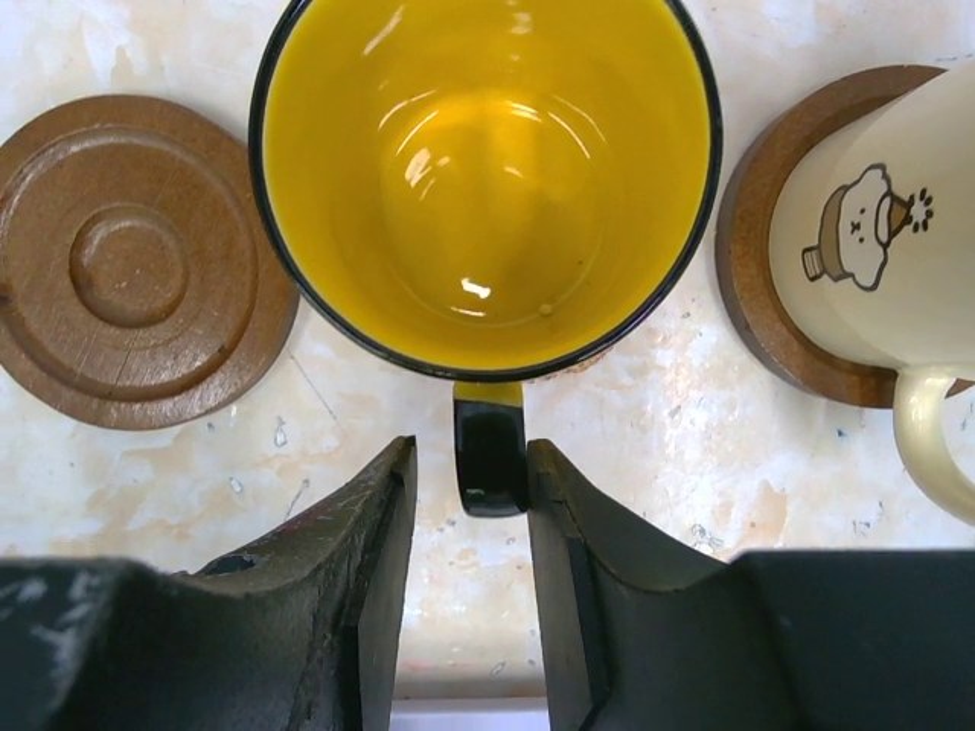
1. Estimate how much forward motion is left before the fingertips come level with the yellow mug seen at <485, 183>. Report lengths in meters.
0.076 m.
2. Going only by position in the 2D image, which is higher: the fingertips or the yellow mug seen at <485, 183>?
The yellow mug seen at <485, 183>.
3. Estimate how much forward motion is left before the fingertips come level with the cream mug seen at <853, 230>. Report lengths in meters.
0.040 m.
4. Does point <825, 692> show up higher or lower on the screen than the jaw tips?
Lower.
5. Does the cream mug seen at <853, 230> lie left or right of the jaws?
Right.
